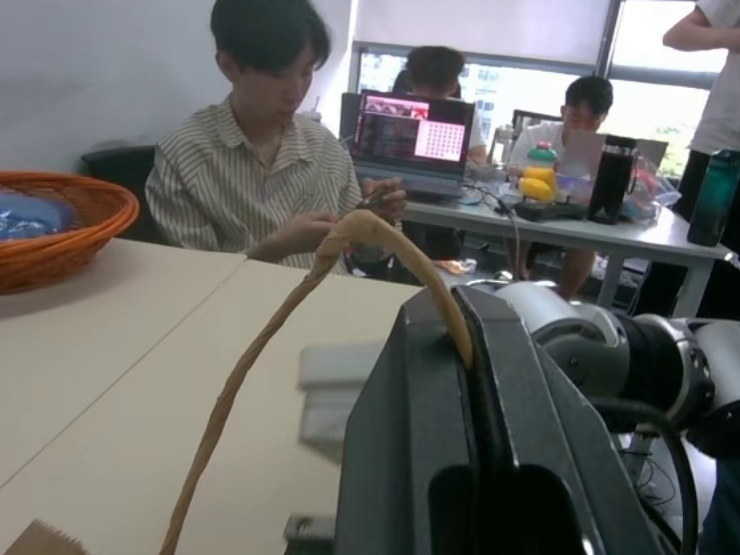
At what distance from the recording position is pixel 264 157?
99.1 cm

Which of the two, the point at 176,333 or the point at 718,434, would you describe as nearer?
the point at 718,434

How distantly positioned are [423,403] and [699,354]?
0.297 m

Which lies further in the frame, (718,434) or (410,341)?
(718,434)

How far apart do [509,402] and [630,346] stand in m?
0.249

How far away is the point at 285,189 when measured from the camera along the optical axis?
1018 mm

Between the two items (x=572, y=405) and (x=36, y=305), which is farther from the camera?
(x=36, y=305)

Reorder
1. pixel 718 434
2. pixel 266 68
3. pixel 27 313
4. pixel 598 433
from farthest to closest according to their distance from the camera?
pixel 266 68, pixel 27 313, pixel 718 434, pixel 598 433

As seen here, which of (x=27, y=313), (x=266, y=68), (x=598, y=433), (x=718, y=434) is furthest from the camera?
(x=266, y=68)

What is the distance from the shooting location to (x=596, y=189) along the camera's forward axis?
1.227 metres

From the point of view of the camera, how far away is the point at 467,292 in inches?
3.40

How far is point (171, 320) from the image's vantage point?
0.565 meters

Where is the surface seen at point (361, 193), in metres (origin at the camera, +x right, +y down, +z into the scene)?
(-0.018, -0.175, 1.099)

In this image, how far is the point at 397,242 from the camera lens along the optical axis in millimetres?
88

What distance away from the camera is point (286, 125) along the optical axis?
3.290ft

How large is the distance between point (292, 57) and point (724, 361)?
79.3 centimetres

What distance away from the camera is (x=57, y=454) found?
374 millimetres

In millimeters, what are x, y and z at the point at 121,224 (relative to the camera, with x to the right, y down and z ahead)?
(-308, -67, 665)

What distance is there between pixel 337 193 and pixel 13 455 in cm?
80.1

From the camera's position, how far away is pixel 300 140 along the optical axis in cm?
102.5

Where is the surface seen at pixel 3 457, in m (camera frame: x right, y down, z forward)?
(-0.248, 0.122, 0.367)

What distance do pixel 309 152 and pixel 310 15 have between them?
251 millimetres

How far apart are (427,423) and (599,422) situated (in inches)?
0.87
